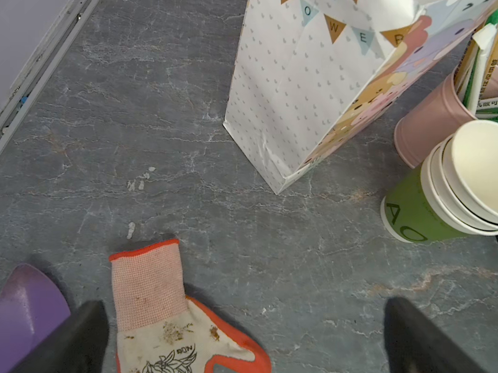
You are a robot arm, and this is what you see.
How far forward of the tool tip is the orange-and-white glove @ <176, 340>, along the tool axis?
12 centimeters forward.
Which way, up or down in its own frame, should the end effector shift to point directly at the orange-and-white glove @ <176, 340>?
It's down in the gripper's frame.
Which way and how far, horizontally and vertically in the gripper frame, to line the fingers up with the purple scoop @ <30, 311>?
You'd move 19 centimeters left and 17 centimeters down.
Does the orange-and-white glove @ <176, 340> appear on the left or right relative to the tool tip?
Hmm, left.
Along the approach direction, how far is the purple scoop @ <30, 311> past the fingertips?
Still 13 centimeters.
